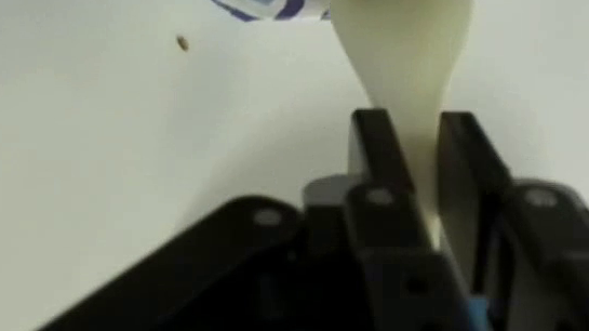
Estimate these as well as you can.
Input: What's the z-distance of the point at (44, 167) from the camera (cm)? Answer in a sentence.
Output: Judging by eye, the point at (44, 167) is 25.0 centimetres from the camera.
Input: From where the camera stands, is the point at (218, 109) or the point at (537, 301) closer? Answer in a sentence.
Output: Of the point at (218, 109) and the point at (537, 301), the camera is closer to the point at (537, 301).
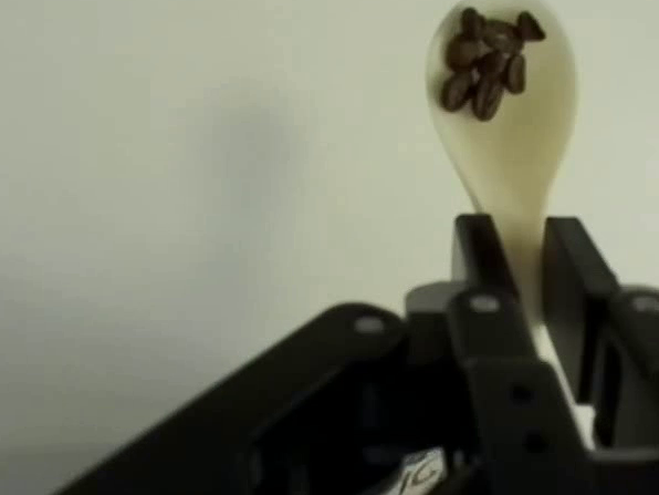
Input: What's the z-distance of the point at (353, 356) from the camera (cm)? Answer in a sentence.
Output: Judging by eye, the point at (353, 356) is 11.3 centimetres from the camera.
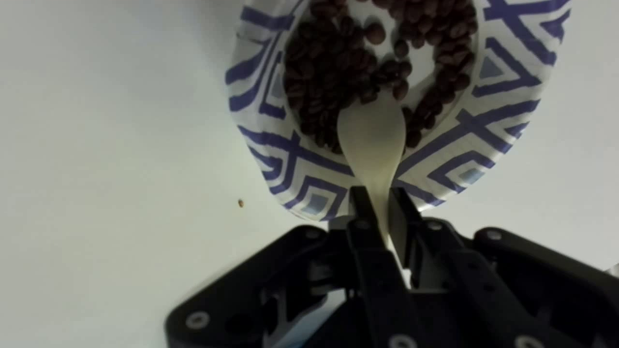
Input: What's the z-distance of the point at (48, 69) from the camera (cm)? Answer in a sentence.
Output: Judging by eye, the point at (48, 69) is 14.2 centimetres from the camera.
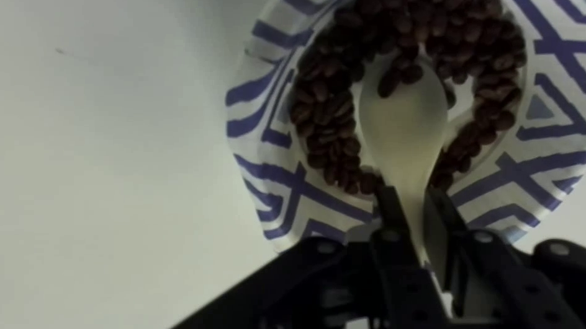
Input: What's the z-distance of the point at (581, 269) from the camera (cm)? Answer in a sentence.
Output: Judging by eye, the point at (581, 269) is 10.6 centimetres from the camera.
